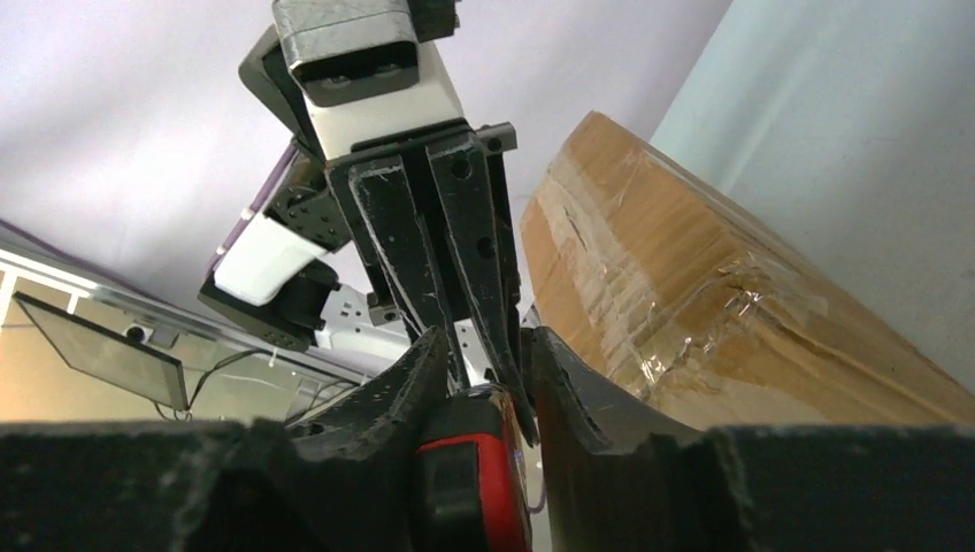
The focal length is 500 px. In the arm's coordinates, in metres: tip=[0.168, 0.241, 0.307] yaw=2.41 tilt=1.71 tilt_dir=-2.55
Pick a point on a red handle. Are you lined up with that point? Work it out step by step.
Red handle: pixel (471, 484)
Where the gripper would land if it went straight down: right of the image
Error right in the image ≈ 0.017 m (as if seen from straight overhead; perspective puts the point's pixel left of the landing spot)
Error up in the image ≈ -0.063 m
Image right, in the arm's axes = (cos(yaw), sin(yaw)) = (cos(2.41), sin(2.41)) = (-0.744, 0.668)
Image up, in the arm's axes = (-sin(yaw), cos(yaw)) = (-0.668, -0.744)
Move = error right * image right + error up * image up = 0.017 * (-0.744, 0.668) + (-0.063) * (-0.668, -0.744) = (0.029, 0.058) m
Goal = tip + move = (0.168, 0.241) + (0.029, 0.058) = (0.197, 0.299) m
Distance to move = sqrt(0.029^2 + 0.058^2) = 0.065 m
Lined up (within 0.02 m)? 0.065 >= 0.02, so no
